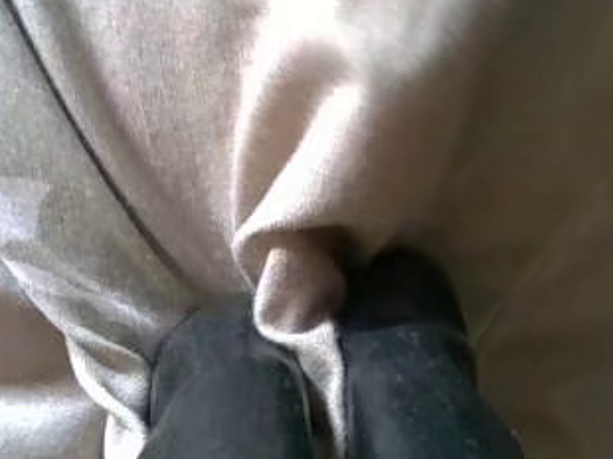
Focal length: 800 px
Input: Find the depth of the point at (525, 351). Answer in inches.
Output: 4.1 inches
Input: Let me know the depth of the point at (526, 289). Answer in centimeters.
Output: 9.6 centimeters
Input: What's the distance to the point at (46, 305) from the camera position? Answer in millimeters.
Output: 87 millimeters
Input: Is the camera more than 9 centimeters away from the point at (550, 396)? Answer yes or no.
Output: yes
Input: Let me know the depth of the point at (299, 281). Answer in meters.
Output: 0.073 meters
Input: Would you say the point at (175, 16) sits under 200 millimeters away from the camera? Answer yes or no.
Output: yes
